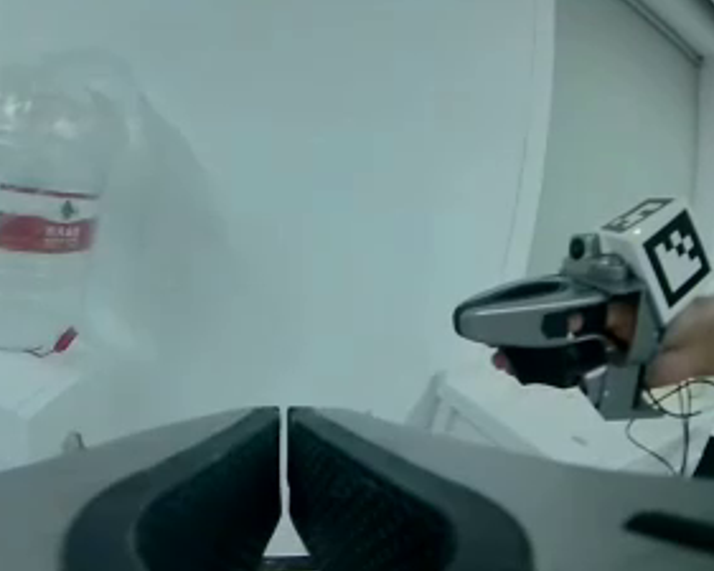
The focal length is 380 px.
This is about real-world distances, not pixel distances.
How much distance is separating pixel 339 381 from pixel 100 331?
0.652m

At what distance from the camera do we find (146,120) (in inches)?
29.38

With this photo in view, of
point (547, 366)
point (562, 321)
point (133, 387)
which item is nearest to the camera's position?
point (562, 321)

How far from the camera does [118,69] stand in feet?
1.758

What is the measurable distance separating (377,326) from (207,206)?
1.845 ft

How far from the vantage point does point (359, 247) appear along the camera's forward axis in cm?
101.6

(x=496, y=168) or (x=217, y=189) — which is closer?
(x=217, y=189)

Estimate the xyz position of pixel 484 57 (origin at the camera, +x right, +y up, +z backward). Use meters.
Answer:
(0.404, 0.662, -1.021)

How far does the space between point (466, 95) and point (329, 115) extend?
0.427 metres

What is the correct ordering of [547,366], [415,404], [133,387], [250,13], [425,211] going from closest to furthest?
[547,366]
[250,13]
[133,387]
[425,211]
[415,404]

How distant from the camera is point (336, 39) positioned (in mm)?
857

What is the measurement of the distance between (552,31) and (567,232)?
0.714 meters

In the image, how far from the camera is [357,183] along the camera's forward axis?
3.185 feet

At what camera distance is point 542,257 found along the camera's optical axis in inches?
53.25

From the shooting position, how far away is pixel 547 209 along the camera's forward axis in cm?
131.9

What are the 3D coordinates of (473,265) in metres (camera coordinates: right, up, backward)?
(0.351, 0.056, -1.165)

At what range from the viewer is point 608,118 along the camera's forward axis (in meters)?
1.402

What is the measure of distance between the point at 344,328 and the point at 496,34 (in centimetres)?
99.7

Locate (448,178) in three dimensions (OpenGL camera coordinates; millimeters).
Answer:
(264, 295, -1065)

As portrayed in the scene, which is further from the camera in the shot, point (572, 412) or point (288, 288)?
point (572, 412)

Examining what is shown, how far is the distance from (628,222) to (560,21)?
1.437m

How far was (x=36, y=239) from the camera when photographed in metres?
0.471

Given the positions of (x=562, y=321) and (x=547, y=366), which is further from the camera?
(x=547, y=366)
